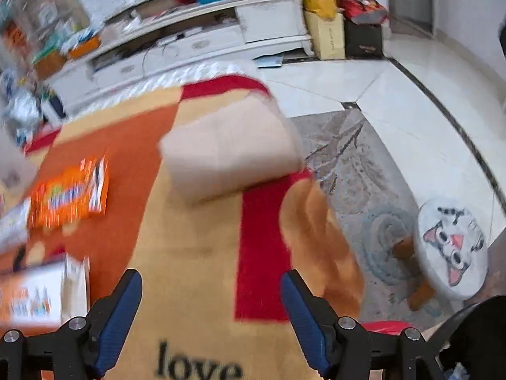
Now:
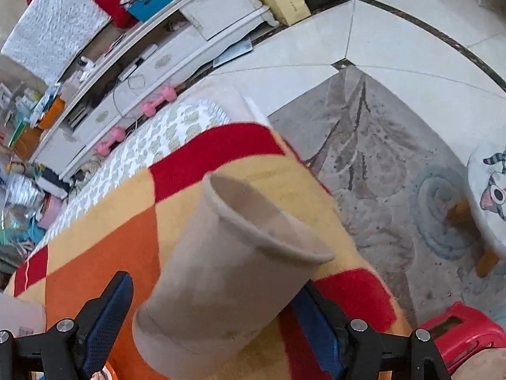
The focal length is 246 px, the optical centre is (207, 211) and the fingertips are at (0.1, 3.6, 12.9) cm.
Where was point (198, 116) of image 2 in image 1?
[227, 68]
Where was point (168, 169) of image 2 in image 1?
[197, 89]
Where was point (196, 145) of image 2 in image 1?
[222, 81]
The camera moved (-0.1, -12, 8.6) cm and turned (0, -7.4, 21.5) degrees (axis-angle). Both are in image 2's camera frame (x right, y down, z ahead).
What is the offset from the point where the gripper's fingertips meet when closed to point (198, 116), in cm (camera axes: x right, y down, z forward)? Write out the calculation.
Match in image 1: (227, 68)
Lens distortion: too large to triangulate
Estimated depth ≈ 23.4 cm
Right of the camera ≈ -0.9 cm
Down from the camera ≈ -9.6 cm
Offset = (right, down, depth) − fingertips = (-0.9, -9.6, 23.4) − (0.1, 3.6, 12.9) = (-1.0, -13.2, 10.5) cm
Between the fingers? no
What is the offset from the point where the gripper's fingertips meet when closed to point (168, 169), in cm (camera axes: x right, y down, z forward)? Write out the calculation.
Match in image 1: (197, 89)
Lens distortion: too large to triangulate
Estimated depth ≈ 22.4 cm
Right of the camera = (x − centre x) × depth ÷ focal length = (168 − 207) × 22.4 ÷ 246 = -3.6 cm
Down from the camera = (y − centre y) × depth ÷ focal length = (169 − 211) × 22.4 ÷ 246 = -3.8 cm
Offset = (right, down, depth) − fingertips = (-3.6, -3.8, 22.4) − (0.1, 3.6, 12.9) = (-3.7, -7.4, 9.5) cm
Between the fingers? no
